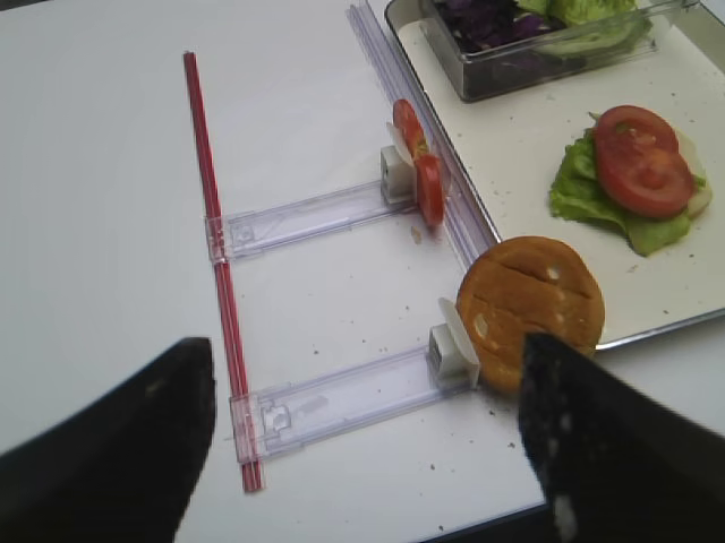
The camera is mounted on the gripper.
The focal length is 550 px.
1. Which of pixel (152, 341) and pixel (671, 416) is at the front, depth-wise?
Measured from the camera, the closer of pixel (152, 341) and pixel (671, 416) is pixel (671, 416).
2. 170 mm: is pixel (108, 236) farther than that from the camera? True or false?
True
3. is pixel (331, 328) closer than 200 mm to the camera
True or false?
False
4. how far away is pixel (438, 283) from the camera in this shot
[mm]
Pixel (438, 283) lies at roughly 372 mm from the camera.
